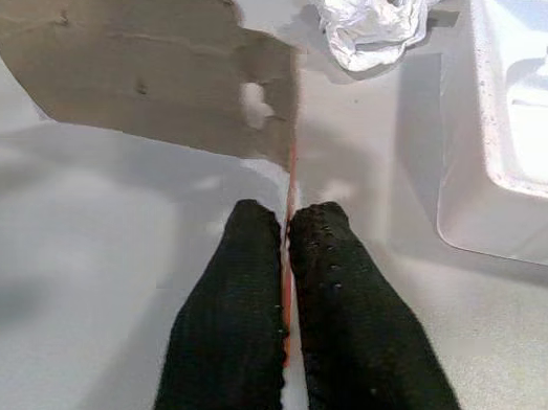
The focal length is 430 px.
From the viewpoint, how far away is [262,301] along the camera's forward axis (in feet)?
0.217

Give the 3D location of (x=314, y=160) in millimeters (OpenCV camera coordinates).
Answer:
(14, -16, 154)

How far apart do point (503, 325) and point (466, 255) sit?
0.022 m

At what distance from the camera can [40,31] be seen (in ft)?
0.392

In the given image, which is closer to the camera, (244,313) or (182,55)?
(244,313)

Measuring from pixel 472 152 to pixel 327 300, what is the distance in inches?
3.09

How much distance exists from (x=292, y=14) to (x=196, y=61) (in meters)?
0.103

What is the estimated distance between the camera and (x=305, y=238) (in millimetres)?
86

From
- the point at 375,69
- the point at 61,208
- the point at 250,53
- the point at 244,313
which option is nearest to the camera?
the point at 244,313

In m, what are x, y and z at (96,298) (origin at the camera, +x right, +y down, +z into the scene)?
(-0.052, 0.027, 0.123)

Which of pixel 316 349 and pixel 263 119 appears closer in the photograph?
pixel 316 349

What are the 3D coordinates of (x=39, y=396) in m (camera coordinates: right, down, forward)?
(-0.060, 0.049, 0.109)

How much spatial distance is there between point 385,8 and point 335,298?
14.2 cm

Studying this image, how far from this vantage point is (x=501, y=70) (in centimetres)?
14.8

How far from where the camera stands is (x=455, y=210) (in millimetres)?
128

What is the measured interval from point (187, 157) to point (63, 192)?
4.4 cm

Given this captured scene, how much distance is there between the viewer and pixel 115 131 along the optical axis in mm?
158

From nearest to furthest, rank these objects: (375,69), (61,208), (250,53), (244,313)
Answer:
(244,313) → (250,53) → (61,208) → (375,69)

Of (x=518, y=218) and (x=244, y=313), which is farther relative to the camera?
(x=518, y=218)

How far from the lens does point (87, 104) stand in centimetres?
13.9

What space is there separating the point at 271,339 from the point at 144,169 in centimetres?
10.4

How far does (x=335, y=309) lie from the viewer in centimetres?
6.7

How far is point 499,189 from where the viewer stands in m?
0.108
